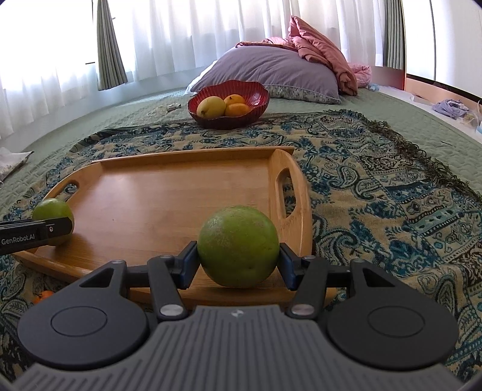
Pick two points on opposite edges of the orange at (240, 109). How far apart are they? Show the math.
Physical size: about 6.3 cm
Endpoints: (225, 109), (251, 109)
Apparent size = 251 - 225 = 26 px
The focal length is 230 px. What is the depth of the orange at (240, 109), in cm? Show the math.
Distance = focal length * physical size / apparent size = 230 * 6.3 / 26 = 55.7 cm
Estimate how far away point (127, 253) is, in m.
0.200
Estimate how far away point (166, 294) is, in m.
0.065
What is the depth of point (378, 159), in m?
0.328
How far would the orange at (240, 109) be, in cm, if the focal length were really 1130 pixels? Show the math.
Distance = focal length * physical size / apparent size = 1130 * 6.3 / 26 = 273.8 cm
